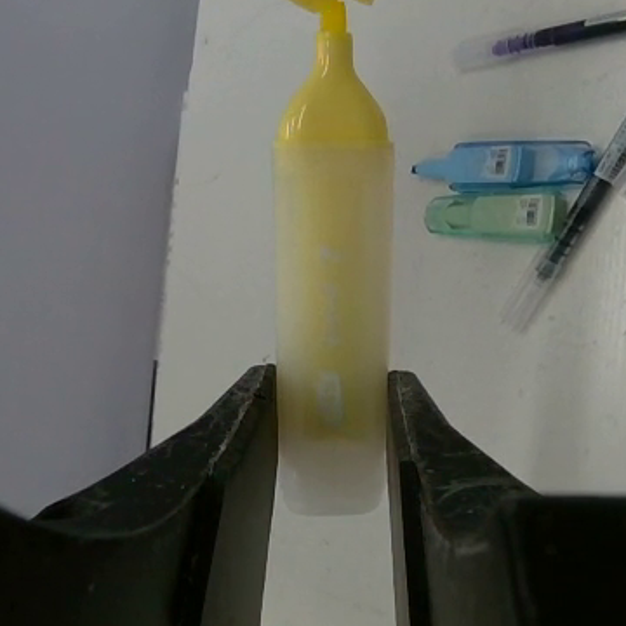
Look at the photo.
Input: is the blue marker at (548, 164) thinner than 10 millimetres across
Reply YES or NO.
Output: NO
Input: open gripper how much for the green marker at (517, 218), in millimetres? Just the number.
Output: 23
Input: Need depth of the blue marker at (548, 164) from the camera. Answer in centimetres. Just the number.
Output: 32.9
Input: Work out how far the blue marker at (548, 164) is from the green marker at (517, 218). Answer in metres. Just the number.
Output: 0.029
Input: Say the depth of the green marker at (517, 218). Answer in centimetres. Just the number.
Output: 33.6
